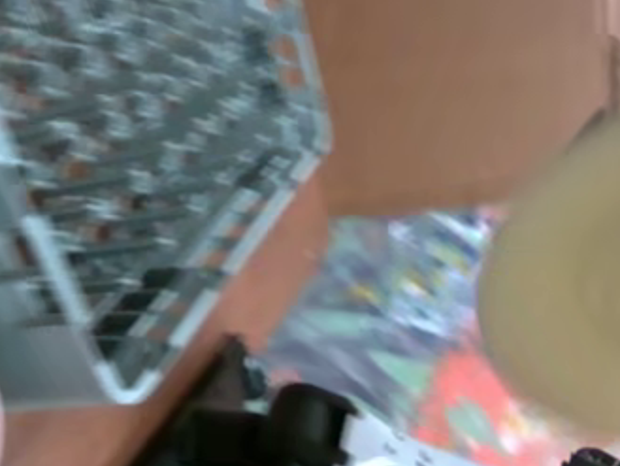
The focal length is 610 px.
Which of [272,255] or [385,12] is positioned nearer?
[272,255]

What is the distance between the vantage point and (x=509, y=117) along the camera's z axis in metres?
0.89

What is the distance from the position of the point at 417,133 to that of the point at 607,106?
9.98 inches

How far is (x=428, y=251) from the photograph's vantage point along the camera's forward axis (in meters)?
1.00

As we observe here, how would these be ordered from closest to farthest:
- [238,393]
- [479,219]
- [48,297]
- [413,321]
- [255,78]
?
[48,297] → [238,393] → [255,78] → [479,219] → [413,321]

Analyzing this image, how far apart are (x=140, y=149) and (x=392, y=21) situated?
494 millimetres

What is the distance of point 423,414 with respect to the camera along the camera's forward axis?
3.709ft

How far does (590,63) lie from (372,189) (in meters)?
0.35

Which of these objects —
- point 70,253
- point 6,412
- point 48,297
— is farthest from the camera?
point 70,253

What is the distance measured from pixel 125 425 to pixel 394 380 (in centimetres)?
69.7

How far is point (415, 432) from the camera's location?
1149 millimetres

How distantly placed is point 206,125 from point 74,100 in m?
0.17

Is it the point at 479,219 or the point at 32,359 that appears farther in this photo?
the point at 479,219

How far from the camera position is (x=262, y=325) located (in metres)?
0.76

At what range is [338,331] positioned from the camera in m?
1.11

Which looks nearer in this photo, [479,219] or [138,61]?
[138,61]

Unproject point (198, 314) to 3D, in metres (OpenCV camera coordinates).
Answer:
(-0.083, 0.060, 0.447)

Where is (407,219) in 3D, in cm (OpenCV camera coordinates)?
(15.4, -2.0, 98.9)

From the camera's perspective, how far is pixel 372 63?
91.2 cm

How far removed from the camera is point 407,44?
887 mm

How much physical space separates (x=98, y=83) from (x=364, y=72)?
0.51 metres

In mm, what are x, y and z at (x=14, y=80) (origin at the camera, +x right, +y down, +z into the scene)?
(-211, -109, 425)

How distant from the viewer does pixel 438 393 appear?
1.10 meters
